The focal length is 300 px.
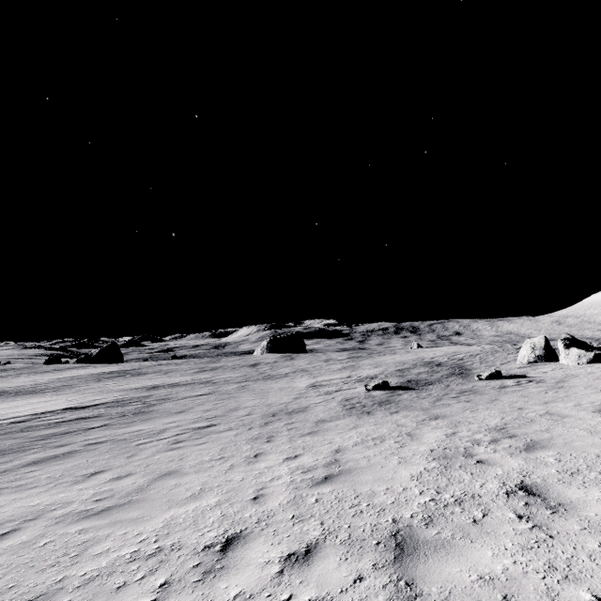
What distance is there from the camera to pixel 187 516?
487cm

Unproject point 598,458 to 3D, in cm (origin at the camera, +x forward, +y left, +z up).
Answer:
(491, -488, -259)

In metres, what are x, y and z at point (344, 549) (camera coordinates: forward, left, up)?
(3.44, -0.50, -2.85)

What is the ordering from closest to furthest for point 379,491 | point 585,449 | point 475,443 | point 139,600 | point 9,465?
point 139,600 < point 379,491 < point 585,449 < point 475,443 < point 9,465

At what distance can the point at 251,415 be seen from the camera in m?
13.8

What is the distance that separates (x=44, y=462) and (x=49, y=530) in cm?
566

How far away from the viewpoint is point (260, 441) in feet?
30.4

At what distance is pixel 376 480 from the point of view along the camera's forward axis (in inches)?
209

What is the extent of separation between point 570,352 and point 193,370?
4271 cm

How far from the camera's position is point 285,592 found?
2912mm

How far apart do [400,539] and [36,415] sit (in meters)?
22.7

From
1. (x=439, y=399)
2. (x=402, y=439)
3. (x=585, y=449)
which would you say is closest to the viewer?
(x=585, y=449)

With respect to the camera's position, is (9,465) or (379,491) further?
(9,465)

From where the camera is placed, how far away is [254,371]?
1485 inches

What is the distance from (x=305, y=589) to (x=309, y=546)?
27.9 inches

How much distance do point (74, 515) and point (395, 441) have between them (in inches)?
270

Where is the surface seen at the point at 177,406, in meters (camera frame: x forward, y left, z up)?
(17.80, 7.31, -6.26)

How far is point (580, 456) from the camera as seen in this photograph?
16.7 ft

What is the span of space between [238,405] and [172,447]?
23.8 feet

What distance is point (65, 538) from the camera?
4617 mm

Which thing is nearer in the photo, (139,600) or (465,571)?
(465,571)

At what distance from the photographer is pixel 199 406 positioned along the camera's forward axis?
17.3 metres

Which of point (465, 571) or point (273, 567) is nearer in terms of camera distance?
point (465, 571)
